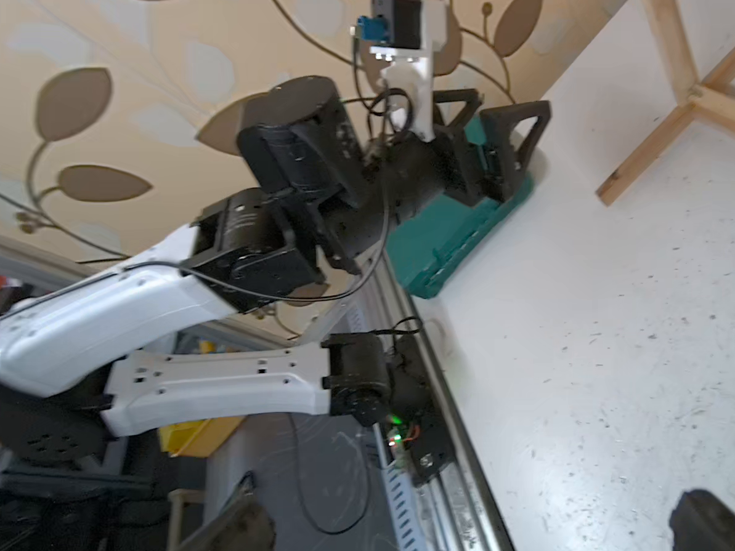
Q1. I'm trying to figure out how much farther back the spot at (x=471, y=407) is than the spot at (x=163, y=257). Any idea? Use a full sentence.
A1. The offset in depth of the spot at (x=471, y=407) relative to the spot at (x=163, y=257) is 0.134 m.

